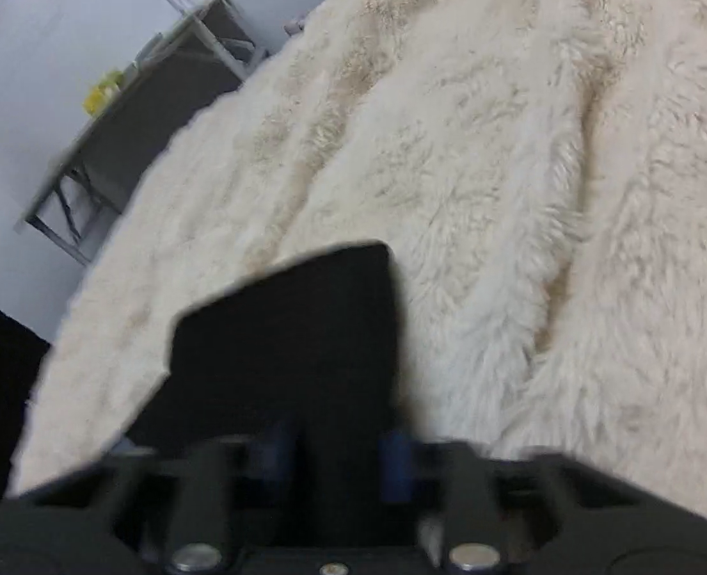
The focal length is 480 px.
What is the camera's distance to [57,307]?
1.79m

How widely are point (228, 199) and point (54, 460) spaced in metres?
0.29

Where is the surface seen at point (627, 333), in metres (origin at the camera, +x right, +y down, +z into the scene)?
(0.086, 0.013, 0.130)

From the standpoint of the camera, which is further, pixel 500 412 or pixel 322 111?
pixel 322 111

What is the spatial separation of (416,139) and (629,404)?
19.6 cm

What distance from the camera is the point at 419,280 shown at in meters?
0.21

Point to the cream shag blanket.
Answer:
(551,156)

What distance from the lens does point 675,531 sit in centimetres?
5.4

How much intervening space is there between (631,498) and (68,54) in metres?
1.94

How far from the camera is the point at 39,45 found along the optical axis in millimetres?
1333

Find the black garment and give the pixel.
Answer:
[301, 335]

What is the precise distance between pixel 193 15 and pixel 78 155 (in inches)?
23.66

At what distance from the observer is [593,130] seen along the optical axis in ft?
0.59

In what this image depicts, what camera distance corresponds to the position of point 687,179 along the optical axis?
13.6 centimetres

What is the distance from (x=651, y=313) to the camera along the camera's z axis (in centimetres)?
12.8

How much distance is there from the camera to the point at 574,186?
0.17 meters

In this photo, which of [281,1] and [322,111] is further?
[281,1]

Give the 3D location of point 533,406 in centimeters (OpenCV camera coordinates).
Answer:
(5.8, 3.8, 14.1)

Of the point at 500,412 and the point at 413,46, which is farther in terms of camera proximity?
the point at 413,46
